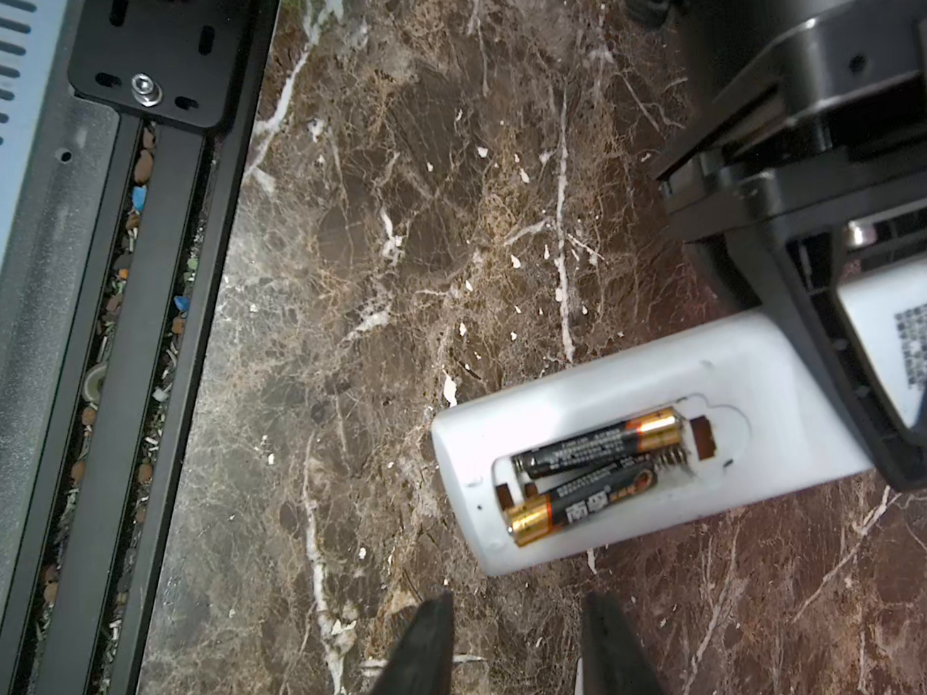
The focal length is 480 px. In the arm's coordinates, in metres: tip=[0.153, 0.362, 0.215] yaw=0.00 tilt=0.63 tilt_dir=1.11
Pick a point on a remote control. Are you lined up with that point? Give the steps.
Remote control: at (760, 367)
Where the gripper would land if lowered vertically: (402, 474)
Gap right in the image ≈ 0.070 m
Gap up in the image ≈ 0.049 m
Image right, in the arm's axes = (cos(yaw), sin(yaw)) = (cos(0.00), sin(0.00)) = (1.000, 0.000)
Image up, in the arm's axes = (-sin(yaw), cos(yaw)) = (0.000, 1.000)
Move = gap right * image right + gap up * image up = 0.070 * (1.000, 0.000) + 0.049 * (0.000, 1.000) = (0.070, 0.049) m
Goal = tip + move = (0.153, 0.362) + (0.070, 0.049) = (0.223, 0.411) m
Length of the move = sqrt(0.070^2 + 0.049^2) = 0.085 m
Lined up (within 0.02 m)? 0.085 >= 0.02, so no
